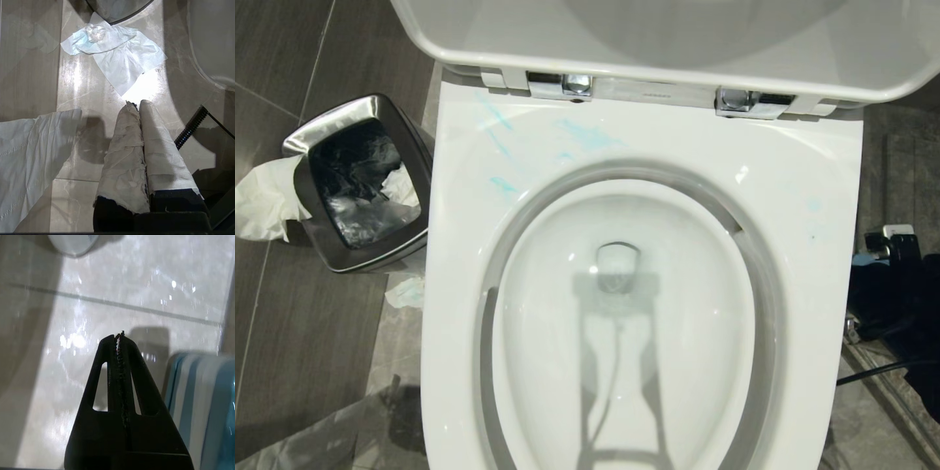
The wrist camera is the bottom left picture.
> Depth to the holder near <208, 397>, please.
15.2 centimeters
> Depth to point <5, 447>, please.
29.2 centimeters
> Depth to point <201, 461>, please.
15.0 centimeters
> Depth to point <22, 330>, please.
29.0 centimeters
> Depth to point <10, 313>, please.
28.8 centimeters
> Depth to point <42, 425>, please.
29.4 centimeters
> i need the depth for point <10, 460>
29.3 centimeters
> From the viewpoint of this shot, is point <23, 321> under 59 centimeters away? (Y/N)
Y
